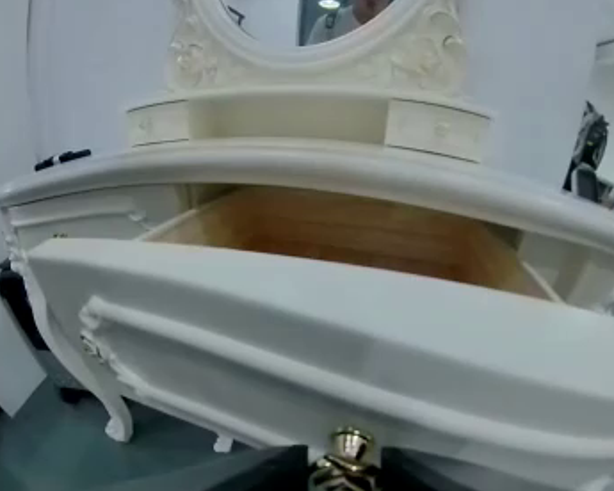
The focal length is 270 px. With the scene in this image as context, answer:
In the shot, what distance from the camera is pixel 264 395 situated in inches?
3.77

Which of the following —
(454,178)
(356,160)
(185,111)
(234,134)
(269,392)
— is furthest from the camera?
(234,134)

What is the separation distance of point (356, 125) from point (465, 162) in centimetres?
22.2

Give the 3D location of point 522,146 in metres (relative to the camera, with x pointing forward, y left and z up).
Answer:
(0.488, -0.457, 0.246)

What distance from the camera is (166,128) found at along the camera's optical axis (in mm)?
538

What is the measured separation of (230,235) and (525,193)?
0.29 m

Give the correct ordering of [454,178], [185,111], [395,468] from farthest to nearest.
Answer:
[185,111] → [454,178] → [395,468]

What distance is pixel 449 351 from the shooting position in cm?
6.6

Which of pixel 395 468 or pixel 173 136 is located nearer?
pixel 395 468

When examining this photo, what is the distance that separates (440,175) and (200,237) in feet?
0.73

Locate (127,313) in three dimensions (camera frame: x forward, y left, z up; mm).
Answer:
(112, 83, -27)

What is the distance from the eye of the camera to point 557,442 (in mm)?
48

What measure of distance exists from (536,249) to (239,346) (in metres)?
0.27

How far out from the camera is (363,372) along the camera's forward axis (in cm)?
7.8

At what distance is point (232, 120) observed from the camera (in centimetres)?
58.3

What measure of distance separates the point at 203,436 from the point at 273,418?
0.78 m

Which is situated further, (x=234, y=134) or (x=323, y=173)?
(x=234, y=134)

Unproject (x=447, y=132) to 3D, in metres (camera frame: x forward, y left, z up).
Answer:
(0.401, -0.218, 0.193)

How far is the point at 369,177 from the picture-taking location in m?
0.18

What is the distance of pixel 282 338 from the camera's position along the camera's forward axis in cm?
8.8

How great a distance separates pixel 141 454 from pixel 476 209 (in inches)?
37.81

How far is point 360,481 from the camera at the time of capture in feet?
0.24

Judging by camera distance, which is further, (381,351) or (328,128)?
(328,128)
